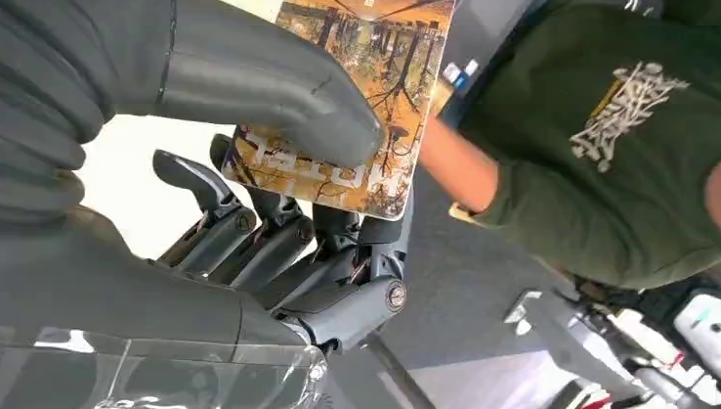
> camera to the spot at (294,169) distance pls
It's 123 millimeters away.
> Checking: how far is the spot at (130,122) from the spot at (294,169)?
My estimate is 306 millimeters.
> Could you estimate how far the spot at (130,122) is from the camera?
Roughly 365 millimeters.
